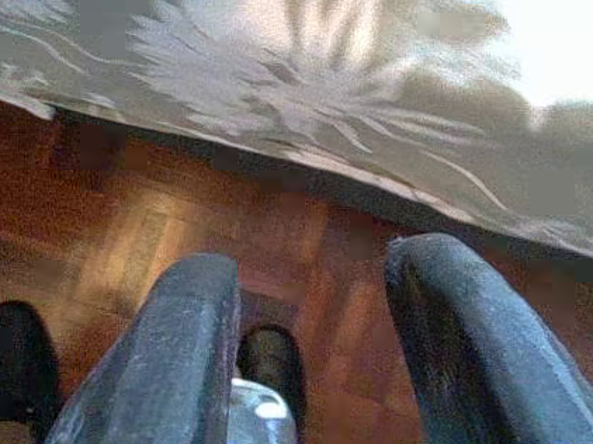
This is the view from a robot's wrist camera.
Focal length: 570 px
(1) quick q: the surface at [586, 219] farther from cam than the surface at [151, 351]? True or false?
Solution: True
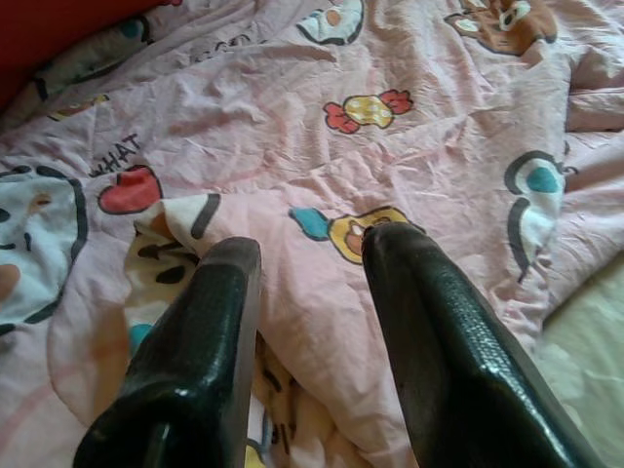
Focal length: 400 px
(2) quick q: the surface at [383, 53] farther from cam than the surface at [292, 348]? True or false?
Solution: True
